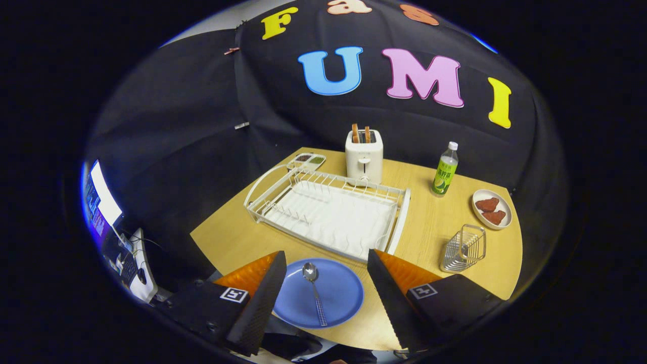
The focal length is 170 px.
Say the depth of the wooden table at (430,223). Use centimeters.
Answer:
38.0 cm
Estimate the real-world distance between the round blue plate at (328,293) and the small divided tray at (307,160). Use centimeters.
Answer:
58.7 cm
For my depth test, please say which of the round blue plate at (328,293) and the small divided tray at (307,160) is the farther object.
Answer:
The small divided tray
